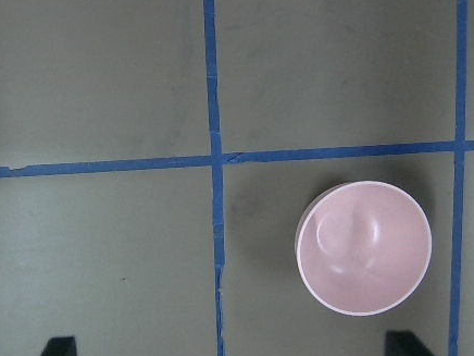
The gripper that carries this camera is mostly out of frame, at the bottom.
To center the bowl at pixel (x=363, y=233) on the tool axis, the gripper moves 15cm to the right and 4cm down.
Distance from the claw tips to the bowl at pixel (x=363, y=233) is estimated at 35cm.
